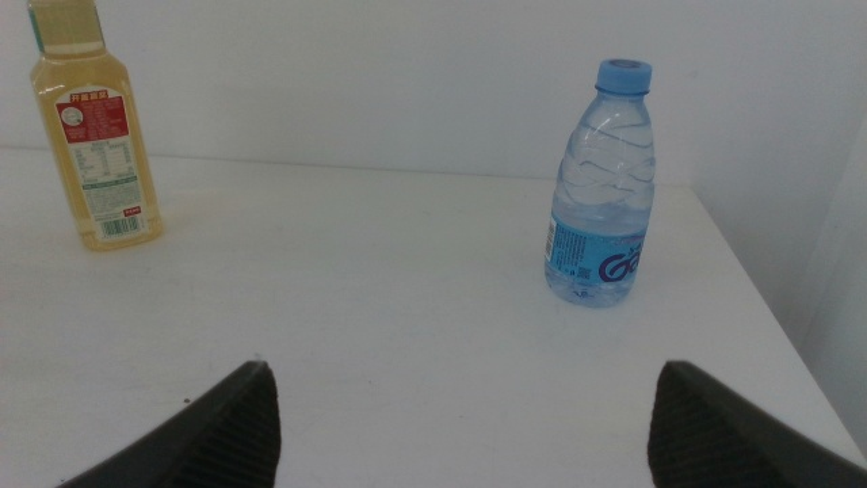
How far left or right should I steer the arm to line up with the yellow bottle @ (94, 143)? (Unit: millimeters)

Left: 247 millimetres.

Need depth of the yellow bottle @ (94, 143) from the camera. (Unit: millimeters)

434 millimetres.

